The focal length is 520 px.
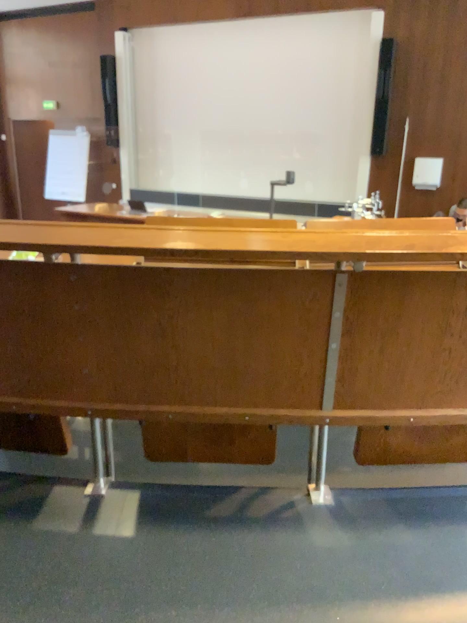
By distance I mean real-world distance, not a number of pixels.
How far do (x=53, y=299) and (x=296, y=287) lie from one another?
619 mm

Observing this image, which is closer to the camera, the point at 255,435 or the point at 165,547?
the point at 165,547

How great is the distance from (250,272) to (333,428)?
1.02 m

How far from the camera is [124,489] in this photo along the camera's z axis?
1.52 meters

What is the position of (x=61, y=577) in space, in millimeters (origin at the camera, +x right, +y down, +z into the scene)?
(-400, 634, 1222)

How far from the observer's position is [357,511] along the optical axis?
4.76ft

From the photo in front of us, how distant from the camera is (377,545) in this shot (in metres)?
1.33

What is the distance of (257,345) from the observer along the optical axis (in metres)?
1.36

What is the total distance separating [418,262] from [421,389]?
1.48 feet

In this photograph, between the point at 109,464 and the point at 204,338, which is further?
the point at 109,464

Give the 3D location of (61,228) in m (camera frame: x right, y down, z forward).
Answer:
(-0.38, -0.17, 1.15)

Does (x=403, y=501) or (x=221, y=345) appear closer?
(x=221, y=345)

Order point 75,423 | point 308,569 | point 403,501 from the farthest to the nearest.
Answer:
1. point 75,423
2. point 403,501
3. point 308,569

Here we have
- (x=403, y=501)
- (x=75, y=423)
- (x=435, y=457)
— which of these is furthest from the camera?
(x=75, y=423)

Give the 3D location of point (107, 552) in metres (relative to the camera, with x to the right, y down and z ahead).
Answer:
(-0.31, 0.61, 1.29)

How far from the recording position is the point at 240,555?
1.30 m

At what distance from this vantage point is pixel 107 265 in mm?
1323

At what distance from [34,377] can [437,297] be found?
1.09m

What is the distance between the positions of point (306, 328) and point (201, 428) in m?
0.50

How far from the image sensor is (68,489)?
5.02ft

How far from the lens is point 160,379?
141 centimetres

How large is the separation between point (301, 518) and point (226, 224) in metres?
0.82

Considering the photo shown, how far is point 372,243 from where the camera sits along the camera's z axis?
115cm
